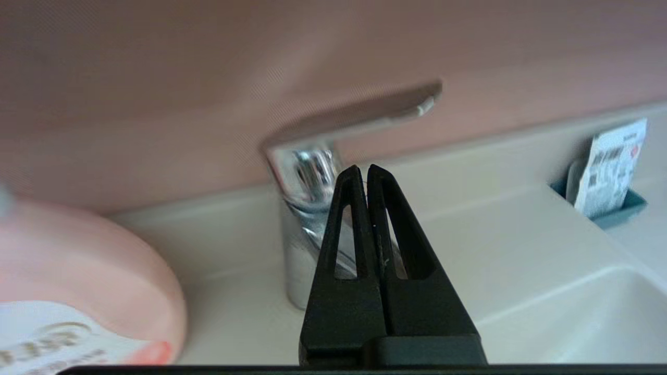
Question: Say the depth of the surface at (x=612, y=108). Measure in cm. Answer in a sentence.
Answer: From where the picture was taken, the surface at (x=612, y=108) is about 36.8 cm away.

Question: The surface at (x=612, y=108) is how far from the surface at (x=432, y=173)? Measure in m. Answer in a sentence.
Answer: Measured in 3D, the distance from the surface at (x=432, y=173) to the surface at (x=612, y=108) is 0.238 m.

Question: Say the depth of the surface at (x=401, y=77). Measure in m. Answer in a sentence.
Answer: The distance between the lens and the surface at (x=401, y=77) is 0.251 m.

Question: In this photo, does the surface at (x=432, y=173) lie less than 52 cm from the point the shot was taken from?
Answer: yes

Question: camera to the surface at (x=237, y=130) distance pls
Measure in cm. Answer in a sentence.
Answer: In camera coordinates, the surface at (x=237, y=130) has a depth of 23.2 cm.

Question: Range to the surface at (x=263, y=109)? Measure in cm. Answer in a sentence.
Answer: The surface at (x=263, y=109) lies at roughly 22.8 cm from the camera.

